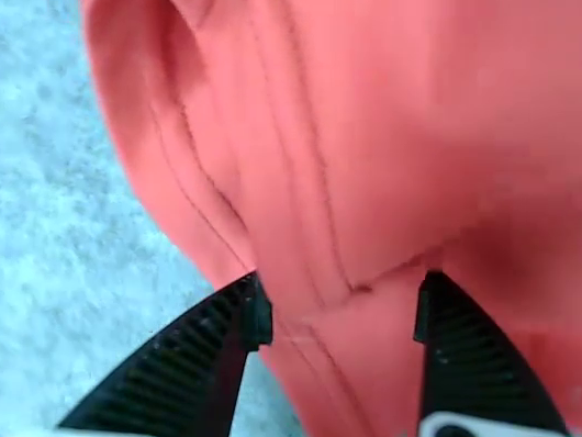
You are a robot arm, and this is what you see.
Find the distance between the point at 81,359 and the camera. Give it in mm. No need to be exact. Just the number.
Answer:
151
Find the distance between the point at 40,194 and the camera. Give it in mm. No need to be exact. Just the number.
Answer:
131
Find the distance between the point at 100,210 and the camera. Give it in mm. No need to be exact. Just the number.
Answer:
134
Find the distance between the point at 216,267 and the camera. Give it in mm. No need to be exact. Just the number.
Answer:
135
Find the distance between the point at 252,374 and the camera. Give it in mm. No need to be exact. Just the number.
Answer:
153
Find the distance between the point at 88,147 and the camera. Give it in mm. No need to be exact. Just the number.
Answer:
127
